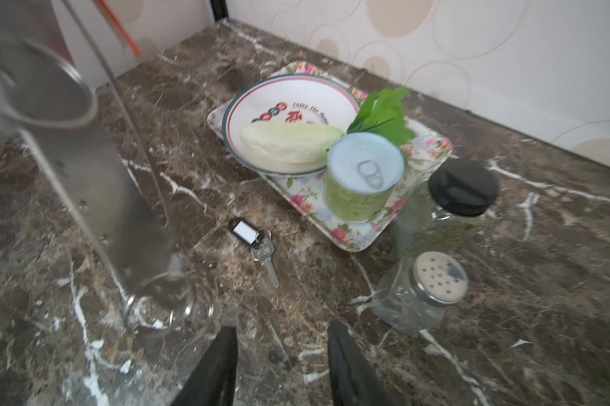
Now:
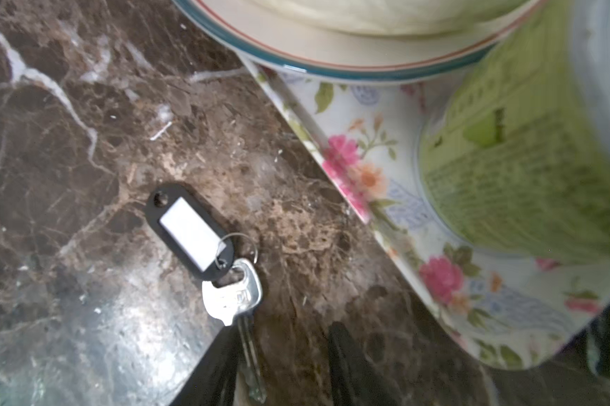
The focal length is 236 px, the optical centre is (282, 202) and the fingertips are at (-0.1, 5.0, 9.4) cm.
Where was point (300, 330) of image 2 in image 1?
[289, 261]
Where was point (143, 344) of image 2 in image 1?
[229, 274]
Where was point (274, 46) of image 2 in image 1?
[269, 169]
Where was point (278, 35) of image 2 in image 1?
[271, 166]
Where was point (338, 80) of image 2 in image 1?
[293, 176]
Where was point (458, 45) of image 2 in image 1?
[325, 162]
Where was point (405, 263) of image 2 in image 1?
[325, 231]
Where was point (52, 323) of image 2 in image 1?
[192, 273]
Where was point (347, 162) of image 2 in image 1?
[300, 202]
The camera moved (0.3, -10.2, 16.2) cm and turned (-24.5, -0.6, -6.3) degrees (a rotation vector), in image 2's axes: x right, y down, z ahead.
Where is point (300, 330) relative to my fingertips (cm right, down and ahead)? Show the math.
In image 1: (289, 261)
Lens distortion: small
Corrected for the turn = (289, 261) rotated by (24.5, 0.6, 6.3) degrees = (291, 159)
Shift in y = 159 - 330 = -171 px
Pixels from centre = 159 - 202 = -43 px
Depth = (focal length * move down - pixels from centre * move ahead) / shift = (236 * (-10.2) - (-43) * 16.2) / (-171) = (-2407.2 - (-696.6)) / (-171) = -1710.6 / (-171) = 10.0 cm
Right of the camera ~ 0.8 cm
Down from the camera ~ 5.1 cm
Offset = (right, down, depth) - fingertips = (0.8, 5.1, 10.0) - (-0.1, 5.0, 9.4) = (0.9, 0.1, 0.6) cm
Would the fingertips close on that exact spot? yes
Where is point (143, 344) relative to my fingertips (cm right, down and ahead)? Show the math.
In image 1: (229, 274)
Lens distortion: small
Corrected for the turn = (229, 274) rotated by (24.5, 0.6, 6.3) degrees = (231, 165)
Shift in y = 165 - 344 = -179 px
Pixels from centre = 165 - 202 = -37 px
Depth = (focal length * move down - pixels from centre * move ahead) / shift = (236 * (-10.2) - (-37) * 16.2) / (-179) = (-2407.2 - (-599.4)) / (-179) = -1807.8 / (-179) = 10.1 cm
Right of the camera ~ -6.0 cm
Down from the camera ~ 5.7 cm
Offset = (right, down, depth) - fingertips = (-6.0, 5.7, 10.1) - (-0.1, 5.0, 9.4) = (-5.9, 0.7, 0.7) cm
Would the fingertips close on that exact spot? no
